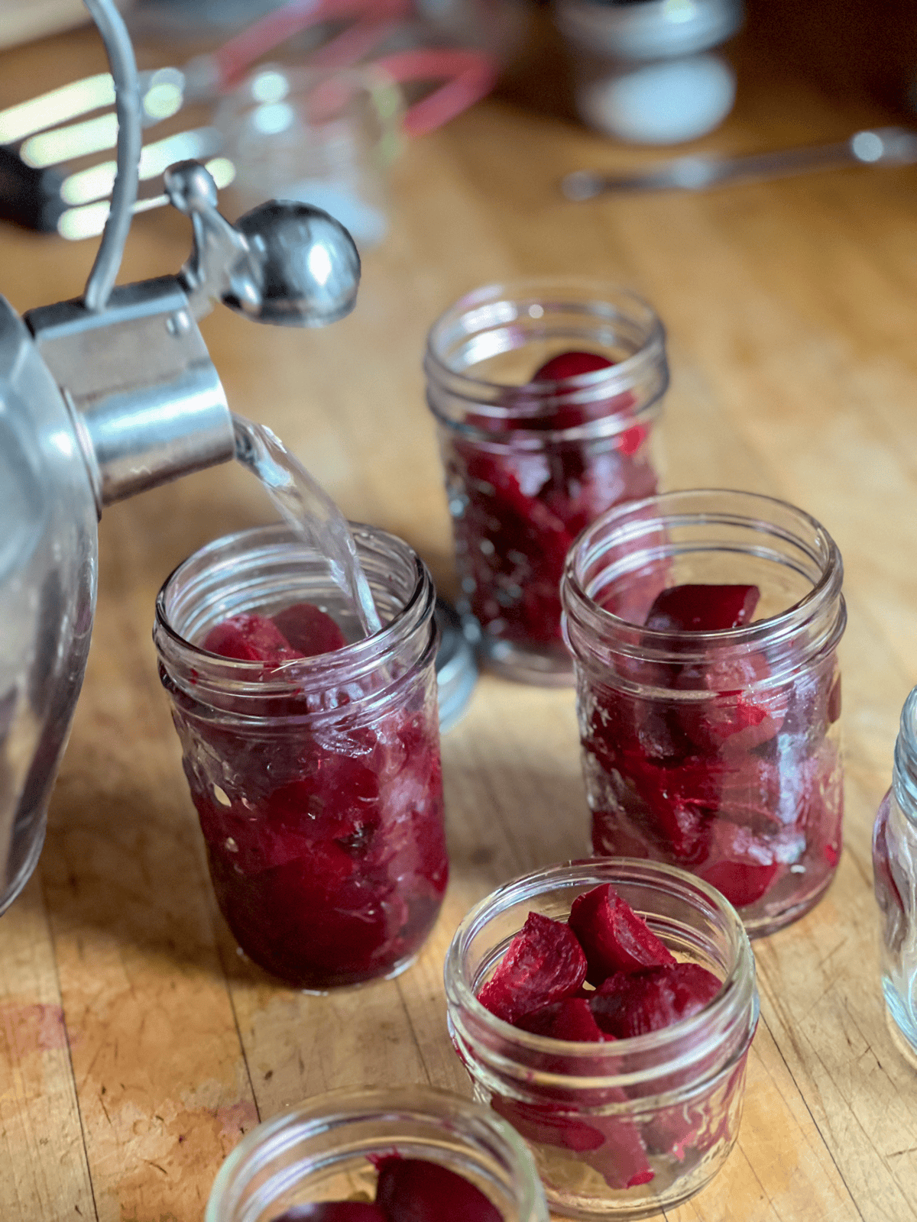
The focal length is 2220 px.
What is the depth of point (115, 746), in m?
0.661
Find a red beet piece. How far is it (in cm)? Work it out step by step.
Location: (652, 999)
Endpoints: (593, 1014), (718, 981)
Size in pixels = sqrt((718 - 593)^2 + (1014 - 981)^2) = 129 px
Real size ≈ 2.9 cm
Distance from the camera = focal length * real size / size in pixels = 2220 * 2.9 / 129 = 49.9 cm
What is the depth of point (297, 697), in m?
0.522
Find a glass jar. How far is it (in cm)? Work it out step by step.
Location: (311, 757)
Endpoints: (274, 525), (348, 984)
Size in pixels = sqrt((348 - 274)^2 + (984 - 525)^2) = 465 px
Real size ≈ 11.4 cm
Distance from the camera = focal length * real size / size in pixels = 2220 * 11.4 / 465 = 54.4 cm
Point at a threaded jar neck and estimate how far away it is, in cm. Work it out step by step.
Location: (703, 557)
Endpoints: (562, 584), (843, 577)
Size in pixels = sqrt((843 - 562)^2 + (584 - 577)^2) = 281 px
Real size ≈ 7.4 cm
Distance from the camera = focal length * real size / size in pixels = 2220 * 7.4 / 281 = 58.5 cm
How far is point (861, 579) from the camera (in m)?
0.679
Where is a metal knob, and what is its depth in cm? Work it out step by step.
Location: (266, 257)
Endpoints: (165, 189), (354, 301)
Size in pixels = sqrt((354 - 165)^2 + (301 - 189)^2) = 220 px
Real size ≈ 4.8 cm
Distance from the camera = focal length * real size / size in pixels = 2220 * 4.8 / 220 = 48.4 cm
